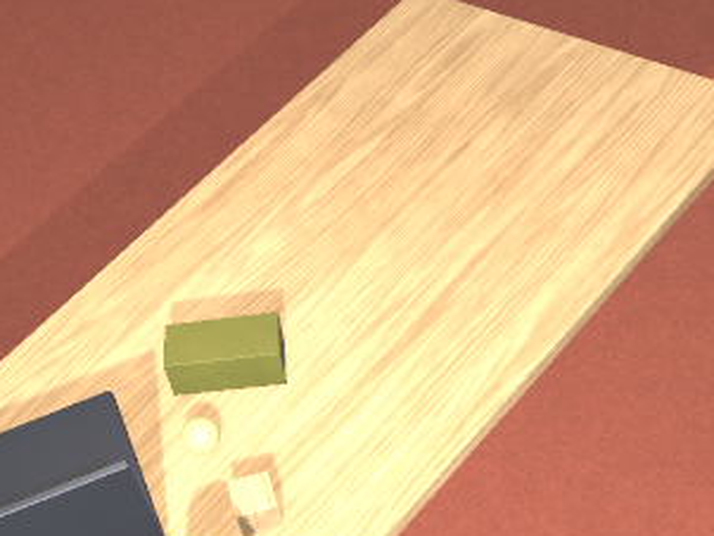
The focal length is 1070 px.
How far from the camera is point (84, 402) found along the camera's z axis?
4.000 ft

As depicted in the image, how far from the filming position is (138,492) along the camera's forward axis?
3.172 feet

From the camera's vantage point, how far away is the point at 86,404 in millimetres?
1217

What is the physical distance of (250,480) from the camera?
109.7cm

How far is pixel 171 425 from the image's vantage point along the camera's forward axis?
1.202 meters

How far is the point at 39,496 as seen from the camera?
2.969 feet

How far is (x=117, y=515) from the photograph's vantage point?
3.235ft
